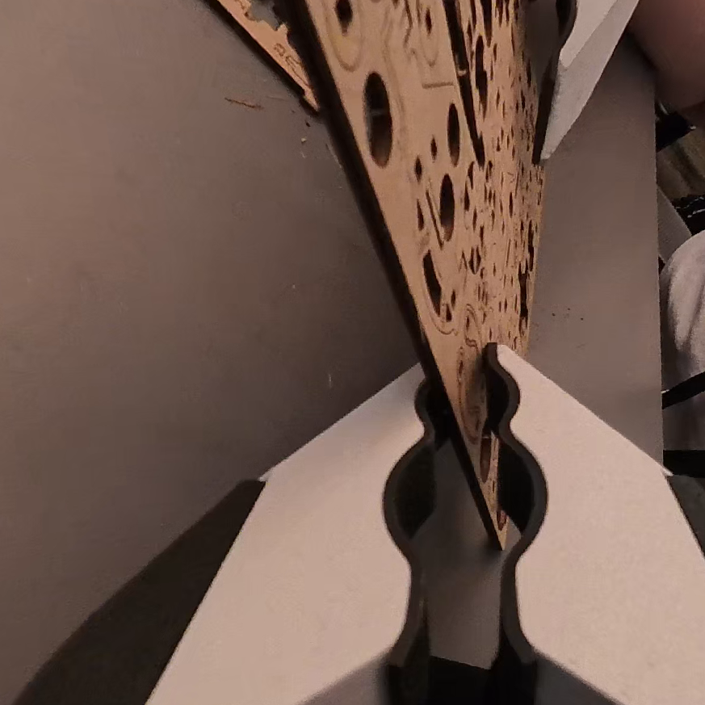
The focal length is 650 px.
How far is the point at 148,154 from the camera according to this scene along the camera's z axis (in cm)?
16.4

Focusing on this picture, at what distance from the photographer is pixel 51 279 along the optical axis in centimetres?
14.2

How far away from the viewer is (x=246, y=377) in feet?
0.526

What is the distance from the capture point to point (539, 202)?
221mm

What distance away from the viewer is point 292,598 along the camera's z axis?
3.05 inches

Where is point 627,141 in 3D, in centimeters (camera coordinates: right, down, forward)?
(15.2, -11.4, 34.6)

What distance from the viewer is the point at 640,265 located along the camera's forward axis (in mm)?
316

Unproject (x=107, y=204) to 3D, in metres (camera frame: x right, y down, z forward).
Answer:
(-0.049, -0.030, 0.154)

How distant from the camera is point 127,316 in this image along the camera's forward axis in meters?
0.148

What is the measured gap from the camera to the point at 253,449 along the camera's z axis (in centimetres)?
15.5

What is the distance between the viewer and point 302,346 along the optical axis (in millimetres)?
173
